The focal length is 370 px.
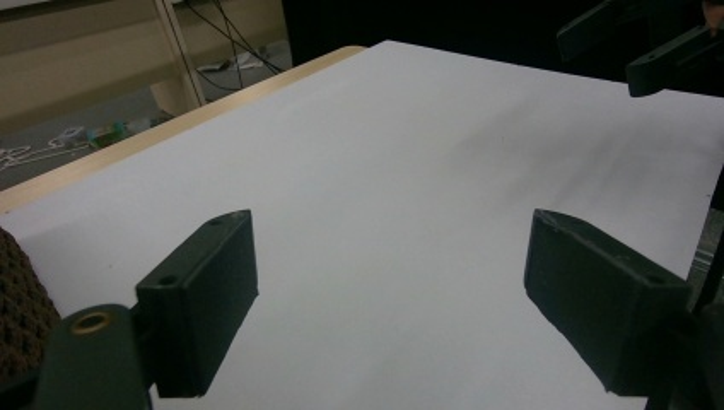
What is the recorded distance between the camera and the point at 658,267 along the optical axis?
6.8cm

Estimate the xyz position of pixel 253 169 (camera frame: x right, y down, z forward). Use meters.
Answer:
(-0.113, -0.037, 0.386)

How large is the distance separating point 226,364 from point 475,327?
15.5 cm

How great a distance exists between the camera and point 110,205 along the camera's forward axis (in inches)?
14.00

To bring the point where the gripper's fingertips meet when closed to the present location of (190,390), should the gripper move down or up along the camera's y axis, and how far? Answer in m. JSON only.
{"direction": "down", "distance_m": 0.028}

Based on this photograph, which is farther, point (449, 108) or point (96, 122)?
point (96, 122)

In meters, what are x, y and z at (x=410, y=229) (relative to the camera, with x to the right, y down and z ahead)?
(0.039, 0.020, 0.302)

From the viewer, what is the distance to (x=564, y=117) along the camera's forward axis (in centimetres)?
42.4

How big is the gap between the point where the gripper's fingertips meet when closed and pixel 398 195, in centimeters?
22.4

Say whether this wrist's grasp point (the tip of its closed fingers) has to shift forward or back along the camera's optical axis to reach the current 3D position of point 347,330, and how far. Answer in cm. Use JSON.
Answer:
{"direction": "forward", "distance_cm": 12.3}

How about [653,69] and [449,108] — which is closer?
[653,69]

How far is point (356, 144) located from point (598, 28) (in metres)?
0.24

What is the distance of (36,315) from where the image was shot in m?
0.22

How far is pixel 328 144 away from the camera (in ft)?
1.36

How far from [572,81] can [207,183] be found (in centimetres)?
47.8

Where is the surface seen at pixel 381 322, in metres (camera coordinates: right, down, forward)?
(0.013, 0.075, 0.239)

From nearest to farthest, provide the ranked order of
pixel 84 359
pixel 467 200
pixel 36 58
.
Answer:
pixel 84 359 < pixel 467 200 < pixel 36 58

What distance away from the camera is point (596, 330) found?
0.242 ft

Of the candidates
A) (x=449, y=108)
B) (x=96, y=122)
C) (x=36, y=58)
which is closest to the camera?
(x=449, y=108)

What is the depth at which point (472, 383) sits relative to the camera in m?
0.20

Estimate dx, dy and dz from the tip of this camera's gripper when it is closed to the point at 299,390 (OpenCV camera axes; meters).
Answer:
(-0.045, 0.097, 0.095)

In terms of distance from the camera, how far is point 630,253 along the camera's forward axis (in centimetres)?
7.3

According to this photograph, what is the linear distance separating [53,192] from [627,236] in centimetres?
53.2

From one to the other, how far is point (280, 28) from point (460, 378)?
1891 mm

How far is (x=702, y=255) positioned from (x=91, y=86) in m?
1.75

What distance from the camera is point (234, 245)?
0.278ft
